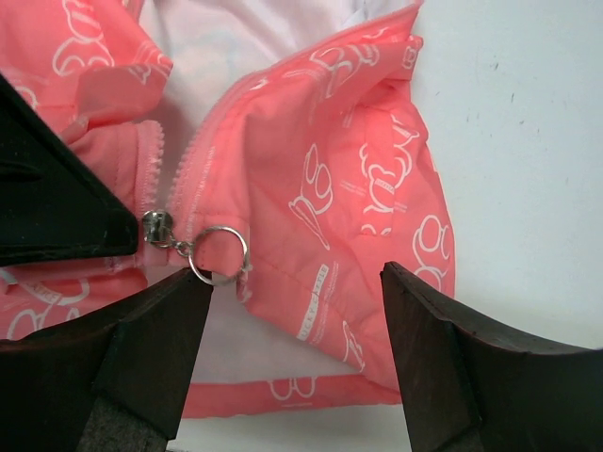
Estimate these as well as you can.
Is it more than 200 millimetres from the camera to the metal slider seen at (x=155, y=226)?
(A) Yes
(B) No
(B)
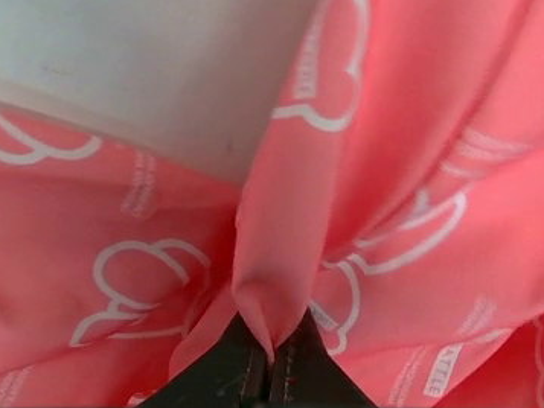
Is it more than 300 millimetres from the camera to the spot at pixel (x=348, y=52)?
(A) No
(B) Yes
(A)
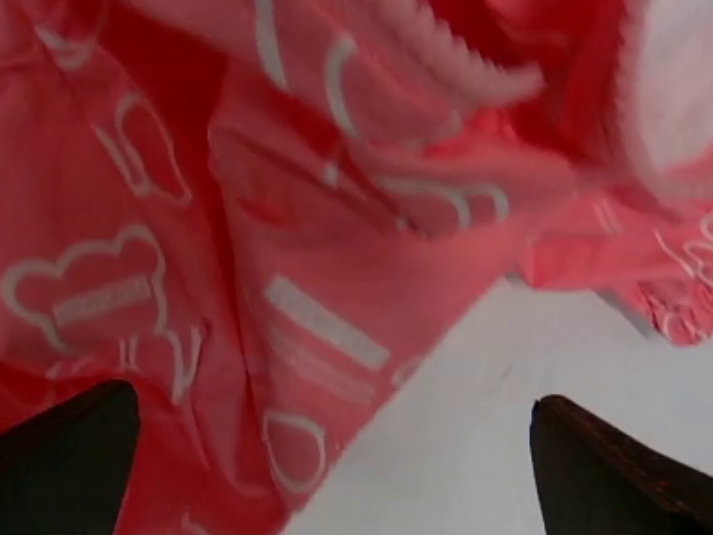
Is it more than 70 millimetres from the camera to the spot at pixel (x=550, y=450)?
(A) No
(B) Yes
(B)
